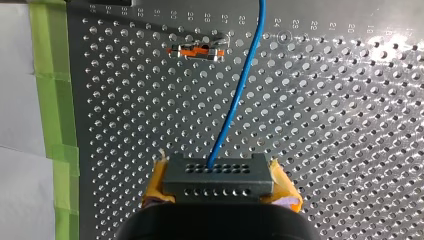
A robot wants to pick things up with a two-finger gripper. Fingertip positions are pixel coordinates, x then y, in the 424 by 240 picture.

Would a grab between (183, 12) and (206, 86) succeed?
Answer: Yes

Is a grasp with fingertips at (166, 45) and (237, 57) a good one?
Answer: Yes

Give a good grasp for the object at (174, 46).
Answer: [[201, 71], [202, 28]]

